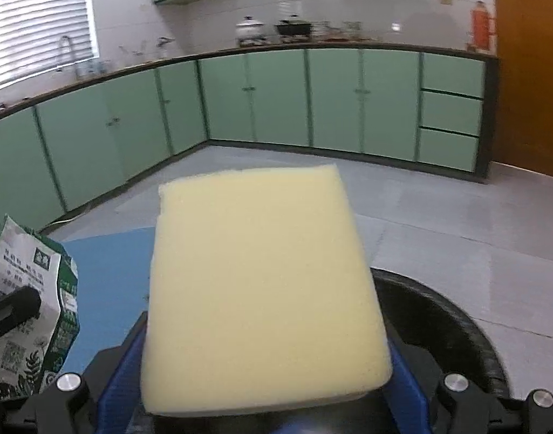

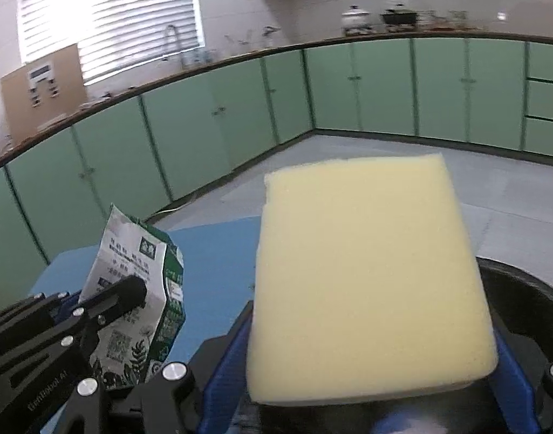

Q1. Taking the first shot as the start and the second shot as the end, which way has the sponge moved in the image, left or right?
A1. right

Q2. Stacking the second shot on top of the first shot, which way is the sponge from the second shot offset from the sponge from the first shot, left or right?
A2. right

